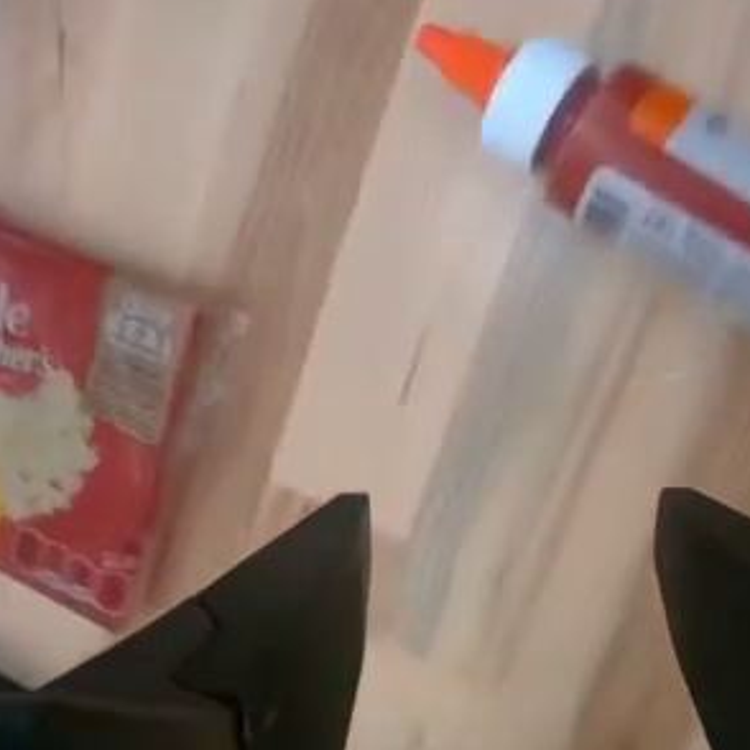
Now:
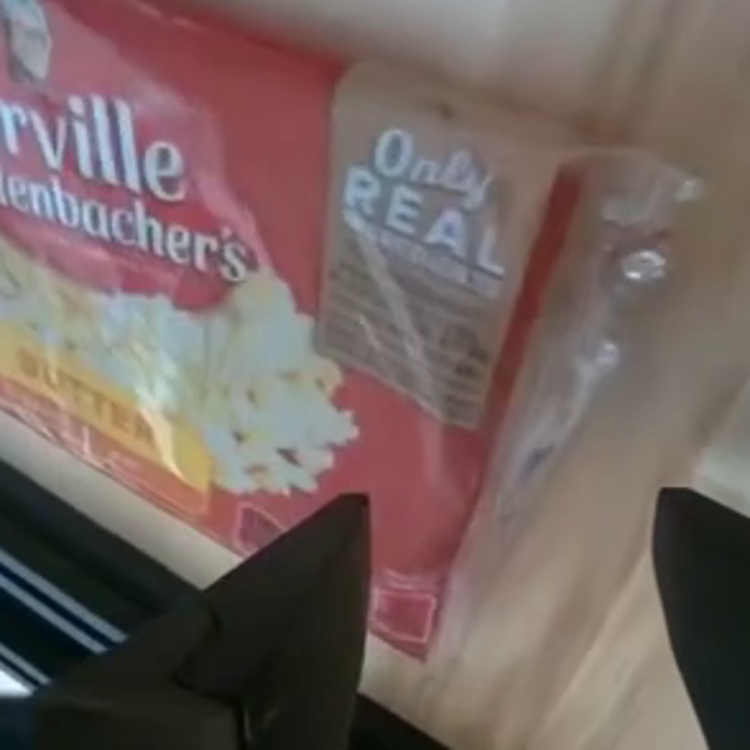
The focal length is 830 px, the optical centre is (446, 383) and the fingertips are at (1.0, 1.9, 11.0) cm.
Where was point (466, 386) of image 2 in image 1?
[155, 420]
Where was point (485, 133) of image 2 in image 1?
[169, 297]
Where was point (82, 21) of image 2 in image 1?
out of view
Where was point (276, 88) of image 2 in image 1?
[83, 277]
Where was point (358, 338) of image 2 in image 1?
[105, 401]
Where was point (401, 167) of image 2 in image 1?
[133, 310]
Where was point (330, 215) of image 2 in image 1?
[98, 338]
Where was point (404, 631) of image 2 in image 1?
[110, 607]
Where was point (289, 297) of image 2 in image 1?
[71, 383]
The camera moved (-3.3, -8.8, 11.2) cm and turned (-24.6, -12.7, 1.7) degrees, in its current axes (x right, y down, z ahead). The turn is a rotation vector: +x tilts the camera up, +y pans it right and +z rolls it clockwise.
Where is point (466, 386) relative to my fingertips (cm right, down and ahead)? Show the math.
Match in image 1: (155, 420)
Lens distortion: small
With the camera's turn undone = (155, 420) rotated by (24.6, 12.7, -1.7) degrees = (334, 60)
Shift in y = 60 - 386 = -326 px
Pixels from centre = 60 - 383 = -323 px
Depth = (focal length * move down - pixels from centre * move ahead) / shift = (830 * (-8.8) - (-323) * 11.2) / (-326) = (-7304 - (-3617.6)) / (-326) = -3686.4 / (-326) = 11.3 cm
Right of the camera = (x - centre x) * depth / focal length = (466 - 446) * 11.3 / 830 = 0.3 cm
Down from the camera = (y - centre y) * depth / focal length = (386 - 383) * 11.3 / 830 = 0.0 cm
Offset = (right, down, depth) - fingertips = (0.3, 0.0, 11.3) - (1.0, 1.9, 11.0) = (-0.7, -1.9, 0.3) cm
Between the fingers? maybe
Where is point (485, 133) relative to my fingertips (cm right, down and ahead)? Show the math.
Match in image 1: (169, 297)
Lens distortion: small
With the camera's turn undone = (169, 297) rotated by (24.6, 12.7, -1.7) degrees = (331, -85)
Shift in y = -85 - 133 = -218 px
Pixels from centre = -85 - 383 = -468 px
Depth = (focal length * move down - pixels from centre * move ahead) / shift = (830 * (-8.8) - (-468) * 11.2) / (-218) = (-7304 - (-5241.6)) / (-218) = -2062.4 / (-218) = 9.5 cm
Right of the camera = (x - centre x) * depth / focal length = (485 - 446) * 9.5 / 830 = 0.4 cm
Down from the camera = (y - centre y) * depth / focal length = (133 - 383) * 9.5 / 830 = -2.9 cm
Offset = (right, down, depth) - fingertips = (0.4, -2.9, 9.5) - (1.0, 1.9, 11.0) = (-0.6, -4.8, -1.5) cm
Between the fingers? no
